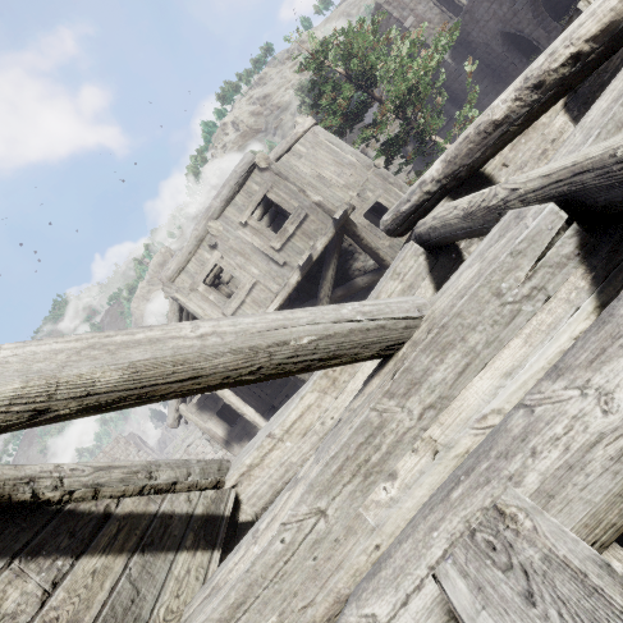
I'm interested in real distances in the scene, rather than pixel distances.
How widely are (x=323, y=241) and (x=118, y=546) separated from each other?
9138mm

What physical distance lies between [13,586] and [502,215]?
449cm

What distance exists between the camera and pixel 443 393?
280 cm

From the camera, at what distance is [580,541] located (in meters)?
1.04

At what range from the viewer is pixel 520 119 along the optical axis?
14.3 feet

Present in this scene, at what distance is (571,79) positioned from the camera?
396 cm

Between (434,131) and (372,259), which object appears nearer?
(372,259)

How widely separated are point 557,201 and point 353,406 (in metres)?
1.98

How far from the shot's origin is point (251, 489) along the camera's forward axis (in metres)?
5.44

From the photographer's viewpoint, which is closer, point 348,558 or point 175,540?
point 348,558

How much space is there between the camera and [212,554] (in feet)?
13.2

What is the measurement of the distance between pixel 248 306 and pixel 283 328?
9190 millimetres

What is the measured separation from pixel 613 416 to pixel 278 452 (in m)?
4.63

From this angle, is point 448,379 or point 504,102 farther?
point 504,102

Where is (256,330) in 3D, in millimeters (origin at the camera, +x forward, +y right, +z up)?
(2502, -346, -121)

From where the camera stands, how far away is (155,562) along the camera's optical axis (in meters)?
3.46

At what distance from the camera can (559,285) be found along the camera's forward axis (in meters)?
2.75

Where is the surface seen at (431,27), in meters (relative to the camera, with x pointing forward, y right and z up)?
(25.21, 7.06, 16.89)

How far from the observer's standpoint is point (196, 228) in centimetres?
1143

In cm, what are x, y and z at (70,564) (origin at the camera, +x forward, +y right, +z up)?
(291, -180, -190)

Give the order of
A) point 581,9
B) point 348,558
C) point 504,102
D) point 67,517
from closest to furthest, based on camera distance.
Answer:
point 348,558 < point 67,517 < point 504,102 < point 581,9

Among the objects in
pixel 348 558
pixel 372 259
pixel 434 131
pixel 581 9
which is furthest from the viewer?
pixel 434 131

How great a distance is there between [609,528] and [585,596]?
1.34 feet
